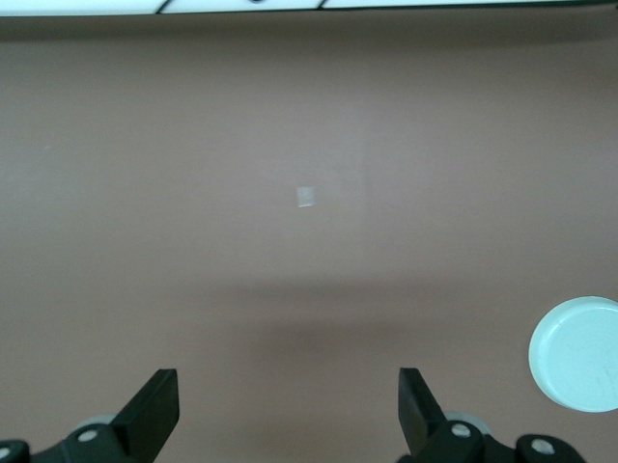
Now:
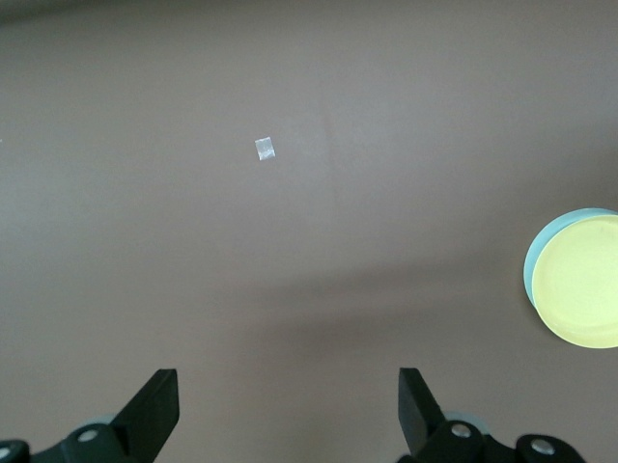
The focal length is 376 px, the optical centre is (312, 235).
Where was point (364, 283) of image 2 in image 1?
[379, 335]
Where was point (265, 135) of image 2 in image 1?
[307, 184]
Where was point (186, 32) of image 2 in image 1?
[248, 75]
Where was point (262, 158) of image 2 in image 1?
[301, 204]
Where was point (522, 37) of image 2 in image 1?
[554, 134]
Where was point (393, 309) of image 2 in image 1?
[402, 363]
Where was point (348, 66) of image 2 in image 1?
[395, 133]
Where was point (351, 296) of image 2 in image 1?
[365, 346]
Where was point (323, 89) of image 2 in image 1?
[368, 150]
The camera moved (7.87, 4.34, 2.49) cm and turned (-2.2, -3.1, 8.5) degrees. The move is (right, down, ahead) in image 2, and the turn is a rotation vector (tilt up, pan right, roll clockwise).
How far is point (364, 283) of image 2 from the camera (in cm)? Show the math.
In image 1: (379, 335)
Lens distortion: small
With the camera's turn undone = (379, 335) rotated by (2.2, 3.1, -8.5) degrees = (413, 308)
Shift in x = 413 - 364 = 49 px
Pixels from centre = 413 - 312 = 101 px
Depth = (focal length * move right - pixels from centre * move ahead) / shift = (376 * 7.87 - 101 * 2.49) / 49 = (2959.12 - 251.49) / 49 = 2707.63 / 49 = 55.3 cm
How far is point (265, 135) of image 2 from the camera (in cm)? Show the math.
In image 1: (307, 184)
Lens distortion: small
With the camera's turn undone = (307, 184) rotated by (2.2, 3.1, -8.5) degrees = (319, 169)
Shift in x = 319 - 265 = 54 px
Pixels from centre = 319 - 312 = 7 px
Depth = (focal length * move right - pixels from centre * move ahead) / shift = (376 * 7.87 - 7 * 2.49) / 54 = (2959.12 - 17.43) / 54 = 2941.69 / 54 = 54.5 cm
